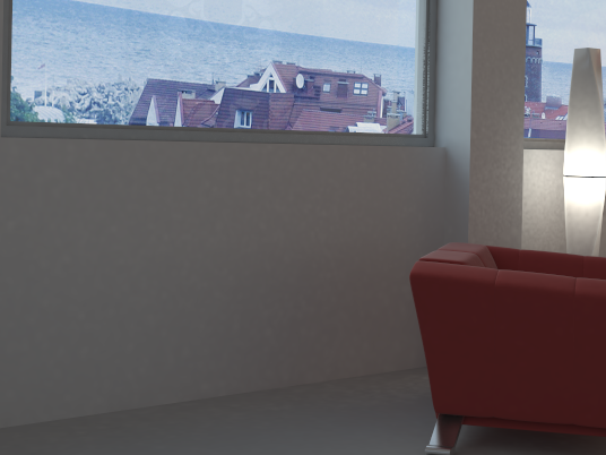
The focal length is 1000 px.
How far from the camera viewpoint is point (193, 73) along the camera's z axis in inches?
188

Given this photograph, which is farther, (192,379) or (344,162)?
(344,162)

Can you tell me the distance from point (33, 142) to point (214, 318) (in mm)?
1184

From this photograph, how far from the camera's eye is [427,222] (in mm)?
5461

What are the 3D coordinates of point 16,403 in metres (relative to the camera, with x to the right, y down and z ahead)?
(-1.19, 0.73, 4.35)

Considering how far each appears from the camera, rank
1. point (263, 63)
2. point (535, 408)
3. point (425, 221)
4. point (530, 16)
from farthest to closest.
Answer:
1. point (530, 16)
2. point (425, 221)
3. point (263, 63)
4. point (535, 408)

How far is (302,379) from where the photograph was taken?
16.7 feet

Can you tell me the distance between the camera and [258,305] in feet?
16.2

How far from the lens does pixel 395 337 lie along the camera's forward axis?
5399 mm

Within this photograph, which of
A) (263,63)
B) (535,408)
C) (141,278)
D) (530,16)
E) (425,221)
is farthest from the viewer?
(530,16)

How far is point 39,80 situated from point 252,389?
69.6 inches

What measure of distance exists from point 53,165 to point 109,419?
1112 mm

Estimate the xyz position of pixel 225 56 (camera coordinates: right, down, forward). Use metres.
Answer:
(-0.38, -0.83, 4.87)

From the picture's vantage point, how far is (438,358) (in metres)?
4.01

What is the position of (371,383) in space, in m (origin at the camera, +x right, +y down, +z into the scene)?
(0.35, 0.78, 5.14)

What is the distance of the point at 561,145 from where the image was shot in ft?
20.1

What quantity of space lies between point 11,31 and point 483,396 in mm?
2481

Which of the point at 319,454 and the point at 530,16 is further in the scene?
the point at 530,16

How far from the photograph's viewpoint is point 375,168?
5.25 metres

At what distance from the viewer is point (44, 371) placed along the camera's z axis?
4401 mm

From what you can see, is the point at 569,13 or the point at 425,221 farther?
the point at 569,13

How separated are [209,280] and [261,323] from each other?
0.37 m

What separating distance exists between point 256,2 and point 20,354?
198 centimetres
